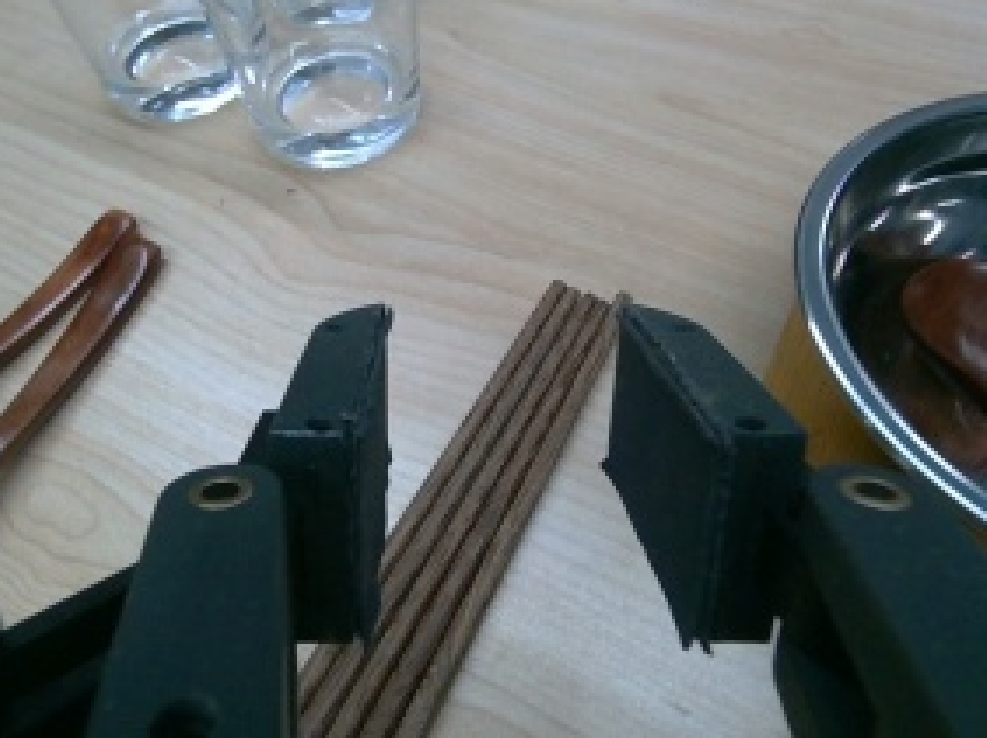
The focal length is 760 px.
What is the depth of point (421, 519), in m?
0.192
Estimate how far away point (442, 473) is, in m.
0.199
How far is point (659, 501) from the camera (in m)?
0.088
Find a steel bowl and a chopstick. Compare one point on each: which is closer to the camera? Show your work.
Steel bowl: at (978, 176), depth ~ 20.1 cm
Chopstick: at (372, 690), depth ~ 17.0 cm
Compare the depths: 17.0 < 20.1
Answer: chopstick
